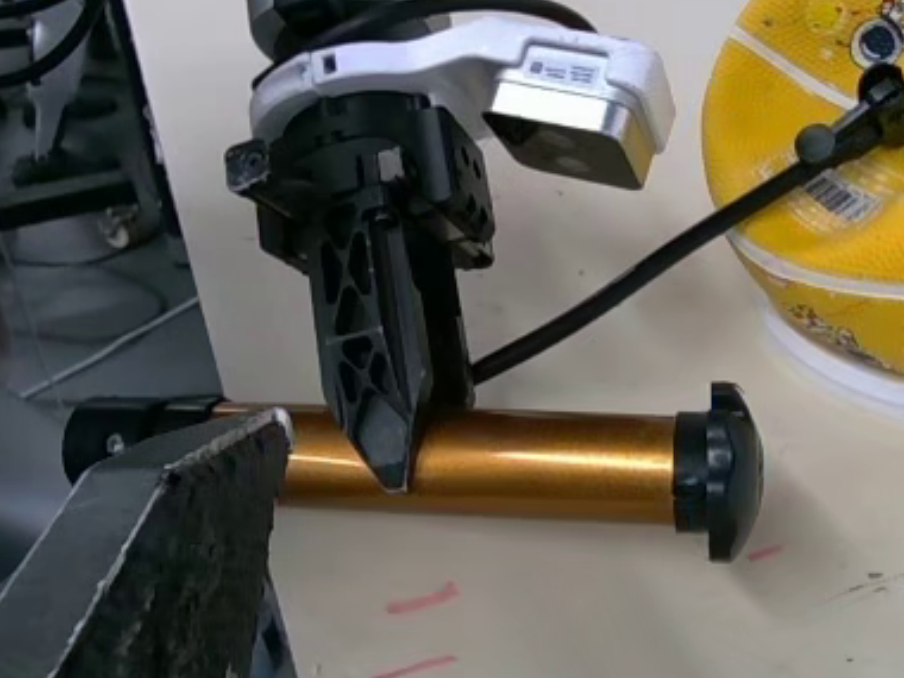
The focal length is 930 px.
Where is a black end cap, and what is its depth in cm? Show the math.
Position in the image: (719, 448)
Endpoints: (718, 384), (718, 560)
Apparent span = 560 - 384 = 176 px
True span ≈ 4.6 cm
Depth = focal length × true span / apparent span = 930 × 4.6 / 176 = 24.3 cm
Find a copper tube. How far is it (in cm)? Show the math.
Position in the image: (503, 465)
Endpoints: (478, 512), (482, 412)
Apparent span = √((482 - 478)² + (512 - 412)²) = 100 px
True span ≈ 2.6 cm
Depth = focal length × true span / apparent span = 930 × 2.6 / 100 = 24.2 cm
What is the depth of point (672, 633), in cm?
24.3
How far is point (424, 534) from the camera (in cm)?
27.0
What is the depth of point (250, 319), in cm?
35.1
